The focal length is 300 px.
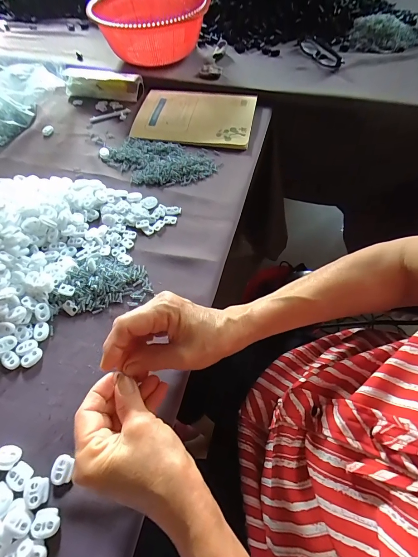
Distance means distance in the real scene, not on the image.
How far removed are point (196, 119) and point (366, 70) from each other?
1.213ft

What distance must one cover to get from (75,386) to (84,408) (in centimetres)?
9.3

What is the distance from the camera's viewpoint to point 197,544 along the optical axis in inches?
7.18

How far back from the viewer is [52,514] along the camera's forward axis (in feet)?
0.82

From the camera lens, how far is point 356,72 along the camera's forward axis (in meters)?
0.60

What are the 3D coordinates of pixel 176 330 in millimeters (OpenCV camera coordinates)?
(-27, 43, 248)

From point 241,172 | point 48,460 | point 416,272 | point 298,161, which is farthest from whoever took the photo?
point 298,161

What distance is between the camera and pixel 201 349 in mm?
249

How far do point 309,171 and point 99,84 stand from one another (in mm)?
457

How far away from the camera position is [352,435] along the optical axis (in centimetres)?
25.1

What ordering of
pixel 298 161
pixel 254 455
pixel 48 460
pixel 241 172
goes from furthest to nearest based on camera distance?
1. pixel 298 161
2. pixel 241 172
3. pixel 254 455
4. pixel 48 460

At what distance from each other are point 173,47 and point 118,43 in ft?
0.36

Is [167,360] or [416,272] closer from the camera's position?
[167,360]

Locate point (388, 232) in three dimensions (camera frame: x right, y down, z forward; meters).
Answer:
(0.426, -0.110, 0.707)

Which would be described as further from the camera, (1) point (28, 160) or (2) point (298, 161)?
(2) point (298, 161)

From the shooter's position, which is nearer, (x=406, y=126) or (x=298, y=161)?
(x=406, y=126)

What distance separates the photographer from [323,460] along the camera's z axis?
0.25 meters

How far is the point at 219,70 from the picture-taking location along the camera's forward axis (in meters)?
0.60

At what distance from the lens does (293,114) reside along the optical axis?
0.55m

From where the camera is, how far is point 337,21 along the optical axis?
663 mm

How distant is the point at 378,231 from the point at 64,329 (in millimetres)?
703

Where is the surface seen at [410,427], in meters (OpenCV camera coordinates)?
(0.152, 0.113, 0.226)

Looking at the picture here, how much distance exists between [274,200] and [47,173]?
0.49 m
